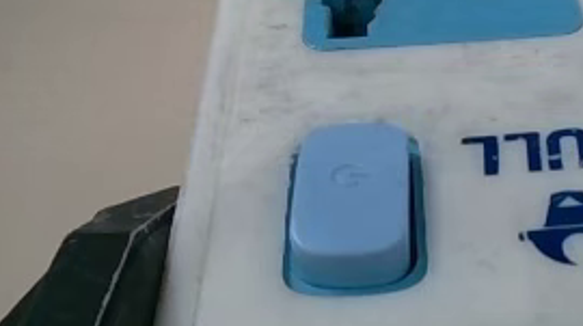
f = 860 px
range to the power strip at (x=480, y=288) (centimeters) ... 7.0
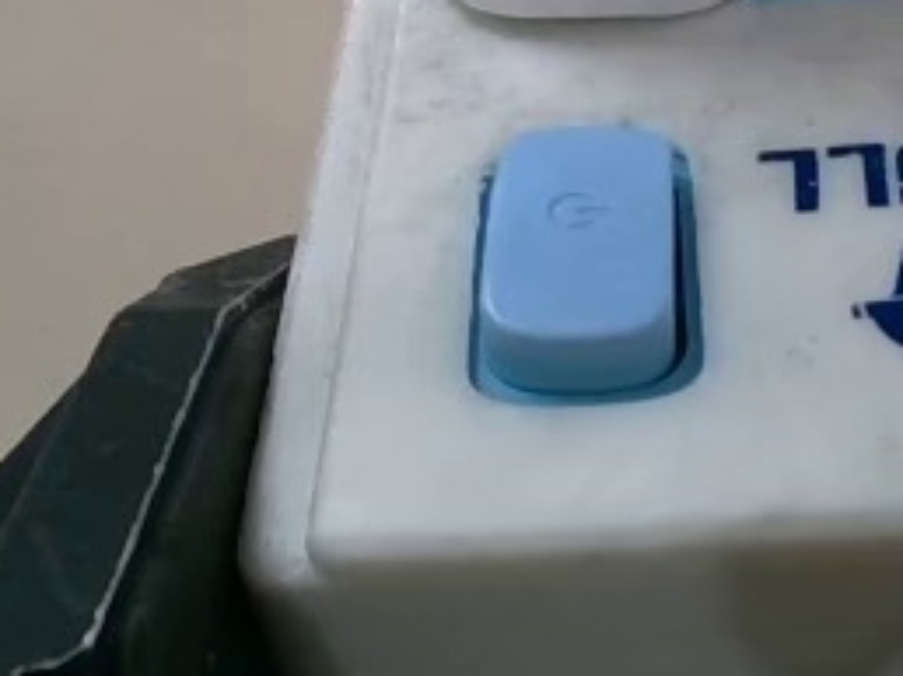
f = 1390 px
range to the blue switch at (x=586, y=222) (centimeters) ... 7.6
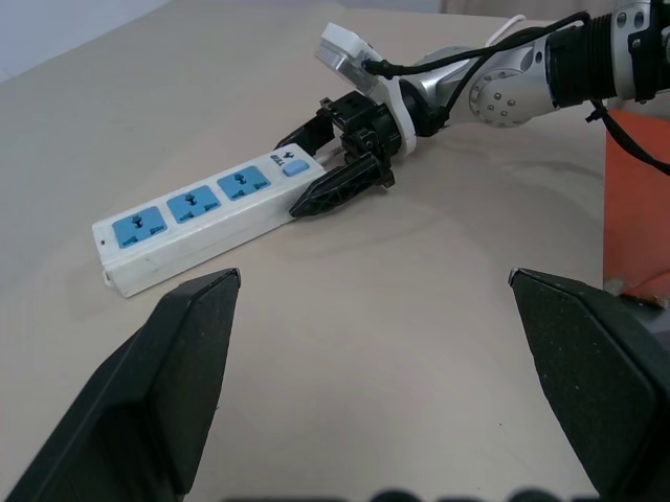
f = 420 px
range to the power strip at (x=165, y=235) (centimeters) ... 28.4
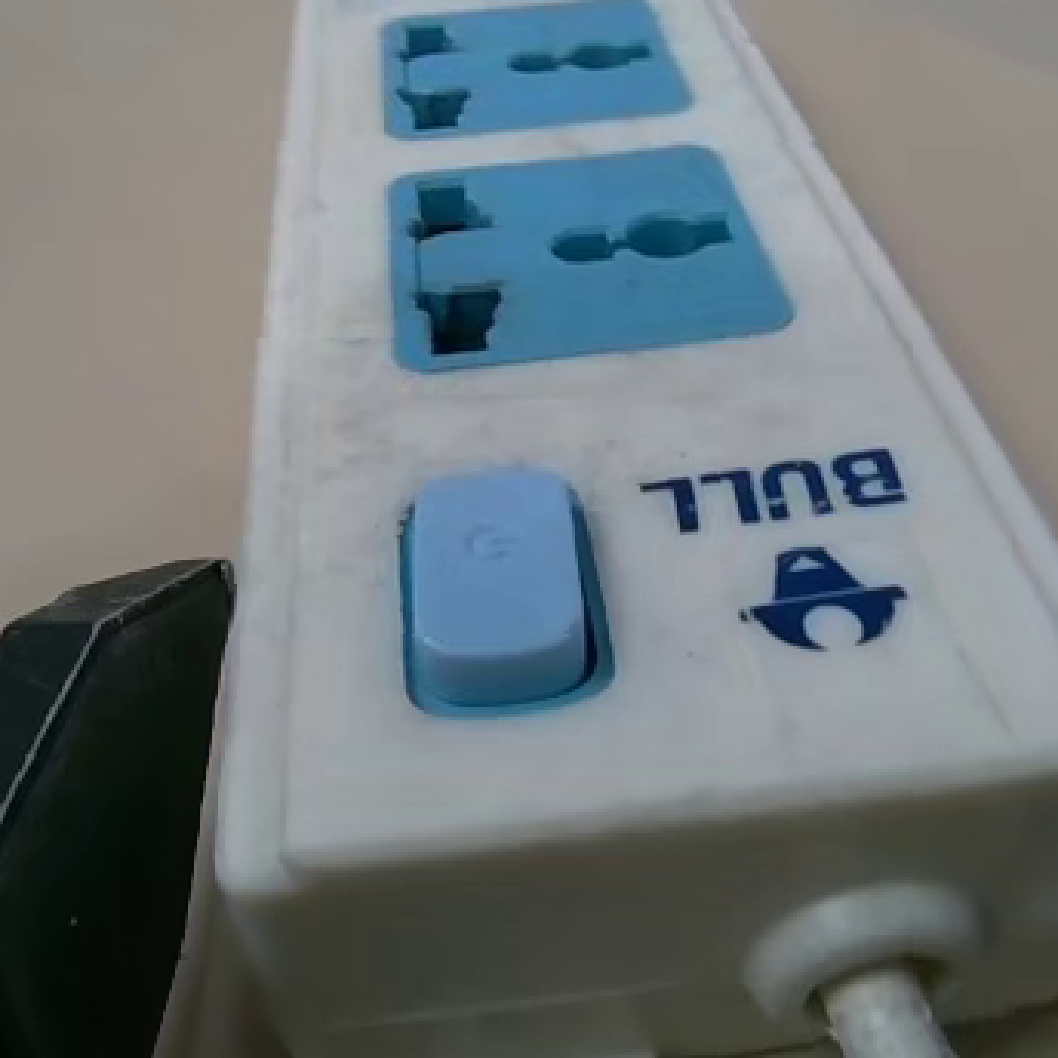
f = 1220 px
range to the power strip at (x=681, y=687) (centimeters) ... 7.3
